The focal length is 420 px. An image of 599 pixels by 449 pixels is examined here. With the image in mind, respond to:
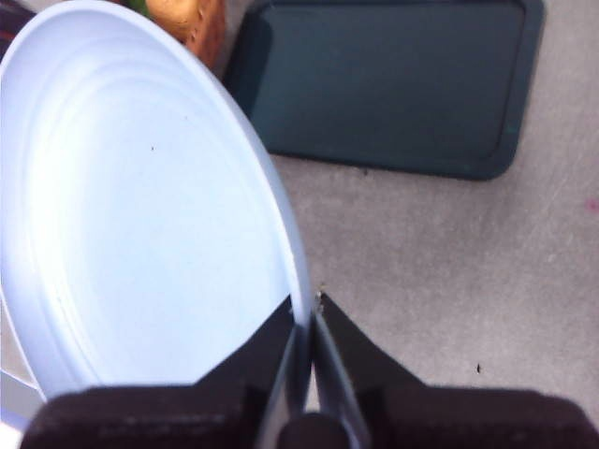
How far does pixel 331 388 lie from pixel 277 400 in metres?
0.016

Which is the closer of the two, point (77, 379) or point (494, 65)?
point (77, 379)

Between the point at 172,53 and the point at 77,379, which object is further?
the point at 77,379

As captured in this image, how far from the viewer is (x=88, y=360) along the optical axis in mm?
215

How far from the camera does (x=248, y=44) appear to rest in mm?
419

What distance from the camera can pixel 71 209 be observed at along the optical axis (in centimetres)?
20.3

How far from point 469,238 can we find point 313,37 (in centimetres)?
23.3

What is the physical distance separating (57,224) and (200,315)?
95 mm

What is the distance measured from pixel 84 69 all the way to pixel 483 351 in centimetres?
27.9

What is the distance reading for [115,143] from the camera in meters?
0.179

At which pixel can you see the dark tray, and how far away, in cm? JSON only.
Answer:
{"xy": [393, 84], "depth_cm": 35.4}

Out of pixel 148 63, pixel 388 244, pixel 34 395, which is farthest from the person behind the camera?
pixel 34 395

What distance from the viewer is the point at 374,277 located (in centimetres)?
32.1

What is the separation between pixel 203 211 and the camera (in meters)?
0.160

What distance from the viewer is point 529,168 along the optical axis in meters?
0.305

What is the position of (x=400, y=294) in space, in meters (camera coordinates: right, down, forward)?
(0.069, 0.053, 0.311)

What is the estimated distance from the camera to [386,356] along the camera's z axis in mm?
91

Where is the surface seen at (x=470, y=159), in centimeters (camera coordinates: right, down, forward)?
(12.2, -4.8, 31.6)
